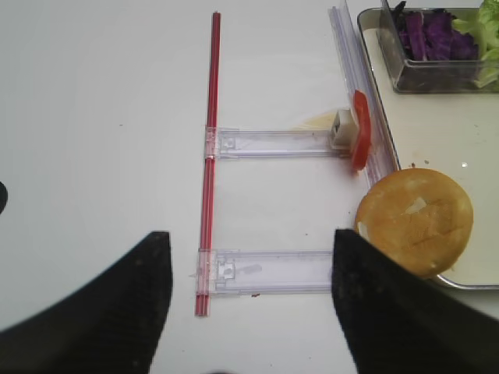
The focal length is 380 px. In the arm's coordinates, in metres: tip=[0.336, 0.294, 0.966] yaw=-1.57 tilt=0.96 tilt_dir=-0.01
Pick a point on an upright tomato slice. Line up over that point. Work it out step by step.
Upright tomato slice: pixel (359, 140)
Going straight down, the gripper lands at: (244, 355)
Error right in the image ≈ 0.103 m
Error up in the image ≈ 0.171 m
Image right, in the arm's axes = (cos(yaw), sin(yaw)) = (cos(-1.57), sin(-1.57)) = (0.001, -1.000)
Image up, in the arm's axes = (-sin(yaw), cos(yaw)) = (1.000, 0.001)
Move = error right * image right + error up * image up = 0.103 * (0.001, -1.000) + 0.171 * (1.000, 0.001) = (0.171, -0.103) m
New position = tip + move = (0.336, 0.294) + (0.171, -0.103) = (0.507, 0.191) m
Length of the move = sqrt(0.171^2 + (-0.103)^2) = 0.200 m
Lined up before the move (within 0.02 m)? 0.200 >= 0.02, so no
